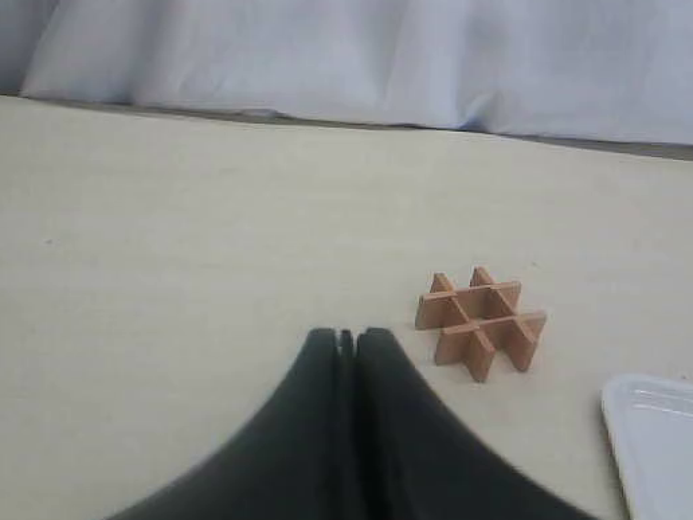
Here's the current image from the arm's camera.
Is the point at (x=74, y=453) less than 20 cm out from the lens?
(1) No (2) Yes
1
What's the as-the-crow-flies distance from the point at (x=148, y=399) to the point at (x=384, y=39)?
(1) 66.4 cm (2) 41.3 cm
2
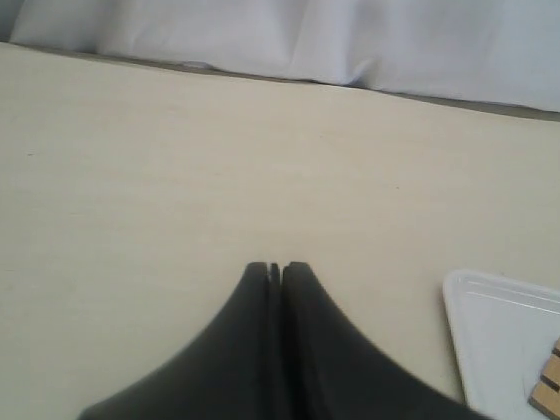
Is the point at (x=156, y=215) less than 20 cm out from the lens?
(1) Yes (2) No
2
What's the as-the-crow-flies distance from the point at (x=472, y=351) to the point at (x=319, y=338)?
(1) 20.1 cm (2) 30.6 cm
2
